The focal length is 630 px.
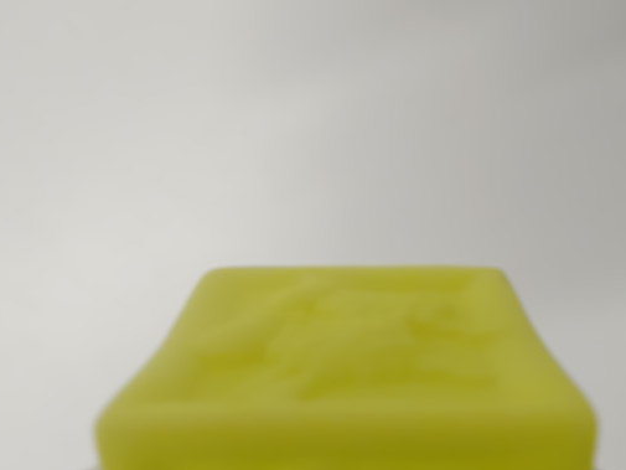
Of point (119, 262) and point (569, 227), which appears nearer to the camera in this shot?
point (569, 227)

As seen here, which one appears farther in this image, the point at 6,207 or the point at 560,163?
the point at 6,207

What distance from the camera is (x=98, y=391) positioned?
1.231ft

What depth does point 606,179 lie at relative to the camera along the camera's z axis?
0.321 meters

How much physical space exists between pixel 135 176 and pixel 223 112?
0.059 metres

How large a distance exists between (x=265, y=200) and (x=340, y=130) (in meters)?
0.054

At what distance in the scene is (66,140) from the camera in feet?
1.113

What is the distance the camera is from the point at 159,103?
0.330 meters

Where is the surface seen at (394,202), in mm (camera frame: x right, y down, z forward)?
(44, -17, 333)

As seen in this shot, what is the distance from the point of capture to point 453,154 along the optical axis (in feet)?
1.064

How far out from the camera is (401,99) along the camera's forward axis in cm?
31.9

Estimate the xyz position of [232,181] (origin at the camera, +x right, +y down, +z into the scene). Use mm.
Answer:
(-42, -28, 338)

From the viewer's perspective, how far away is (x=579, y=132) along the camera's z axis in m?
0.316

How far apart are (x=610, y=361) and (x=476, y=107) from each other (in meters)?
0.164

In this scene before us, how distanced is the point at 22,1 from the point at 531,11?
24.7 centimetres

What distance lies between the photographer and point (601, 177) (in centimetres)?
32.1

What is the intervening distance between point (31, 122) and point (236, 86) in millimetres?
108

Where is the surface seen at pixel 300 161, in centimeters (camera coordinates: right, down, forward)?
(-0.6, -3.8, 33.2)

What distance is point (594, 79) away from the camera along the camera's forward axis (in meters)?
0.309

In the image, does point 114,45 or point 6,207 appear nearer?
point 114,45

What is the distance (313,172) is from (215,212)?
5.7 cm
